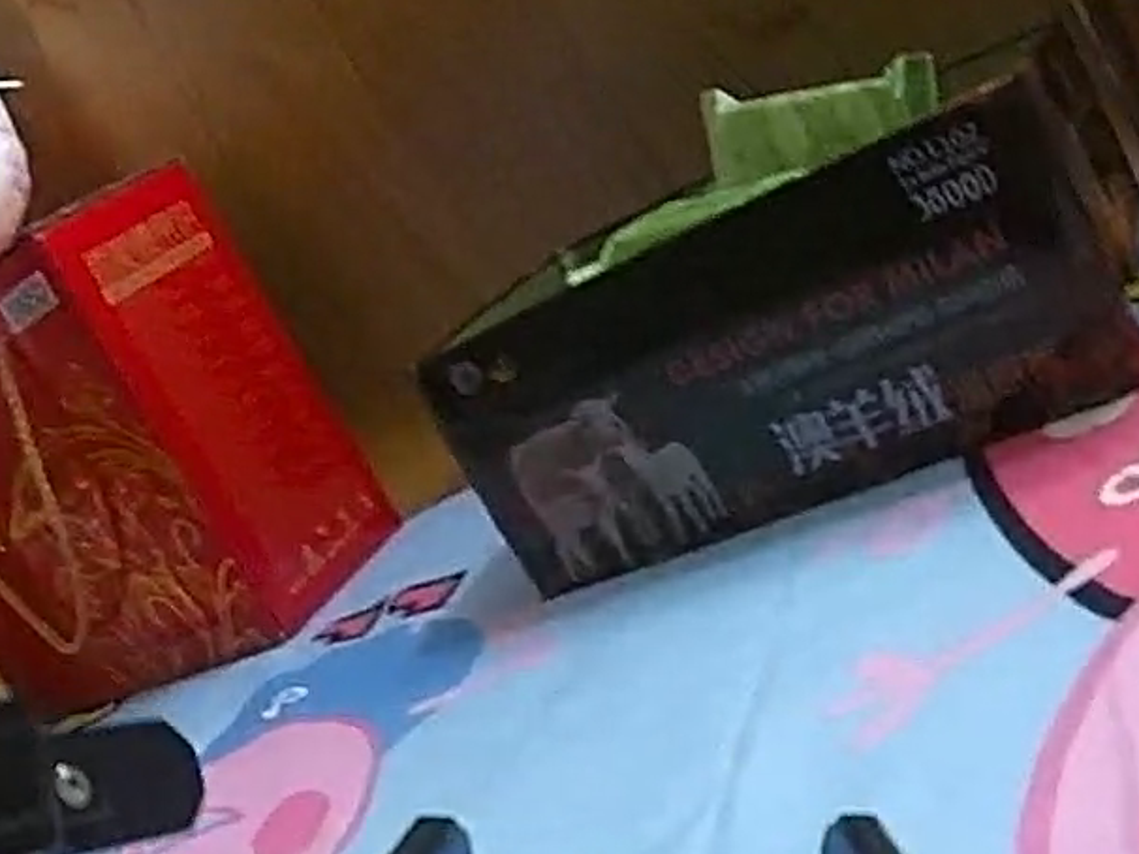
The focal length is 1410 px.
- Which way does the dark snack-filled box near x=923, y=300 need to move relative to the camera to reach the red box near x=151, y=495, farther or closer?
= farther
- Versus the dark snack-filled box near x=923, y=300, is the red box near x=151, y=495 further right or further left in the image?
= left
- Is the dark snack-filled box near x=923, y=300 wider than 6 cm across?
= yes
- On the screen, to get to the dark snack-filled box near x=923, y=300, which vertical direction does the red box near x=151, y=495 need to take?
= up
